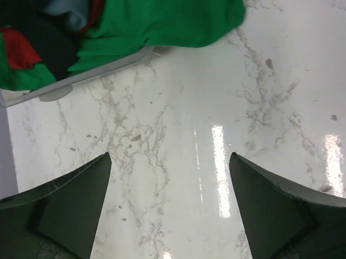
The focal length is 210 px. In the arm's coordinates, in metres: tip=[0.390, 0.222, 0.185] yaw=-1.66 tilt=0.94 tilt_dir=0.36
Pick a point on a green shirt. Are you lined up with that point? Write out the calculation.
Green shirt: at (162, 24)
Spot straight below the gripper: (232, 138)
Offset right in the picture ≈ -0.047 m
Offset up in the picture ≈ 0.127 m
Picture right, in the arm's axes = (cos(yaw), sin(yaw)) = (cos(-1.66), sin(-1.66)) = (-0.089, -0.996)
Picture up, in the arm's axes = (-sin(yaw), cos(yaw)) = (0.996, -0.089)
Move = offset right × picture right + offset up × picture up = -0.047 × (-0.089, -0.996) + 0.127 × (0.996, -0.089) = (0.131, 0.036) m
Target = tip + move = (0.390, 0.222) + (0.131, 0.036) = (0.521, 0.258) m
Distance to move = √(0.131² + 0.036²) = 0.136 m
Lined up (within 0.02 m)? 0.136 ≥ 0.02, so no
